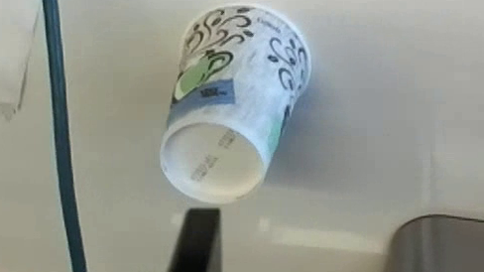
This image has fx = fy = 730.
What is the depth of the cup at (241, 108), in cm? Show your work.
Real span ≈ 7.0 cm
Endpoints: (171, 93), (287, 118)
Span in pixels = √((287 - 171)² + (118 - 93)²) = 119 px
Depth = focal length × real span / span in pixels = 730 × 7.0 / 119 = 42.9 cm
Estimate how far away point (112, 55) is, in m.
0.51
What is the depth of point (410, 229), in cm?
56.2
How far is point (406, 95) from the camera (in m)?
0.49
